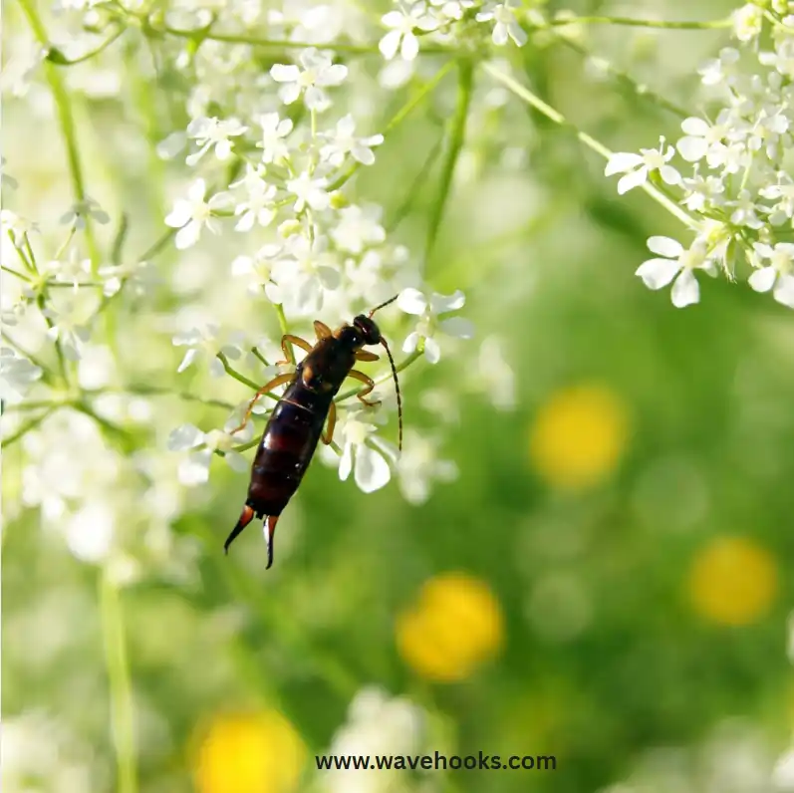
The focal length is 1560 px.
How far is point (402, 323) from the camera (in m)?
0.100
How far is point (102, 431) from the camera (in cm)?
10.1
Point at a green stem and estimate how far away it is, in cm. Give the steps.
Pixel: (582, 136)
Endpoints: (486, 63), (695, 224)
Apparent span = √((695 − 486)² + (224 − 63)²) = 264 px
True span ≈ 1.5 cm
Depth = focal length × true span / apparent span = 1560 × 1.5 / 264 = 8.9 cm
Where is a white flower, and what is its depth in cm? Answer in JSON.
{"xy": [676, 268], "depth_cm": 8.6}
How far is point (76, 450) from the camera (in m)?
0.103
